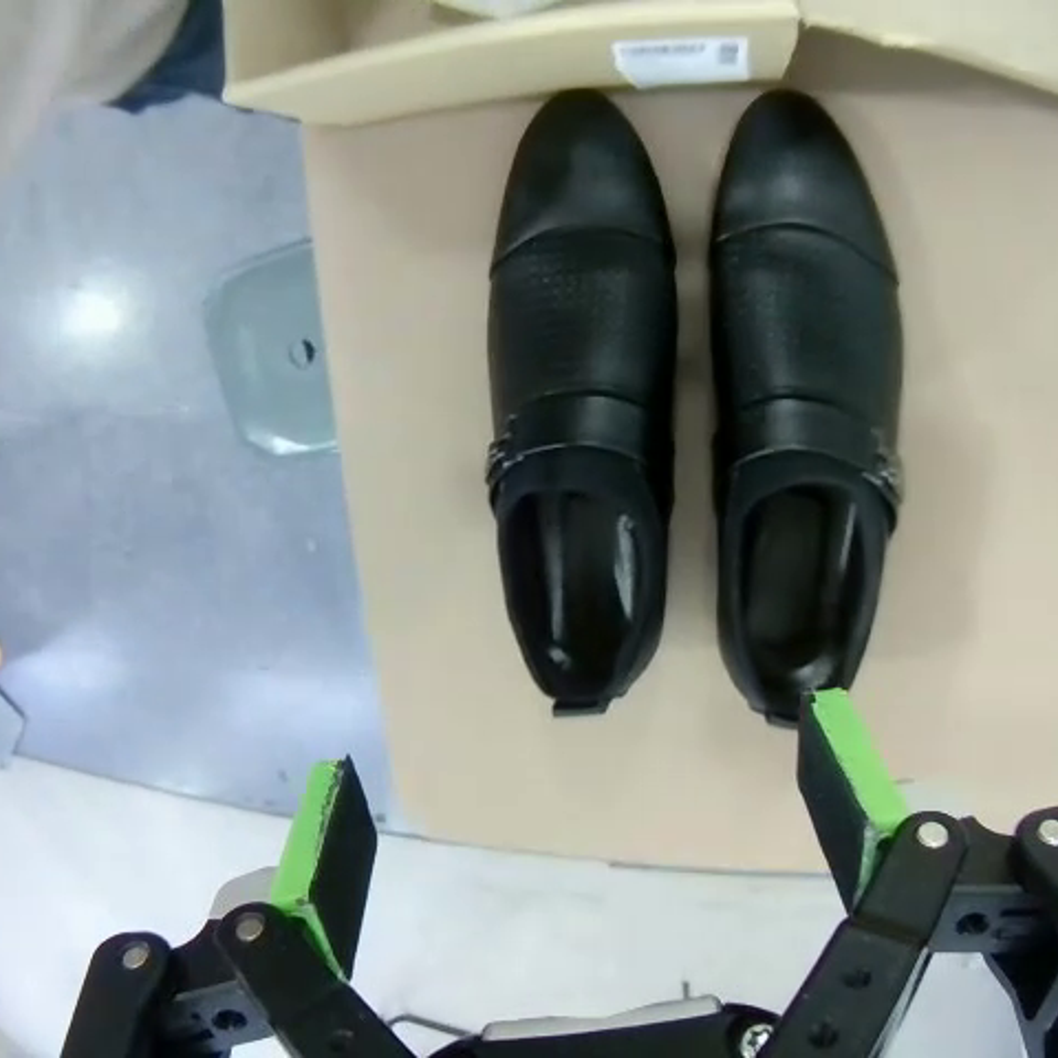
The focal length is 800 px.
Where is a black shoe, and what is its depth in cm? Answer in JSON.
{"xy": [583, 340], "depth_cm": 31.0}
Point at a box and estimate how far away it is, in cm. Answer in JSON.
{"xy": [355, 78], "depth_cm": 26.6}
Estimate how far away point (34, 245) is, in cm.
152.4
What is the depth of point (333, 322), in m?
0.411
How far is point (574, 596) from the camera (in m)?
0.333
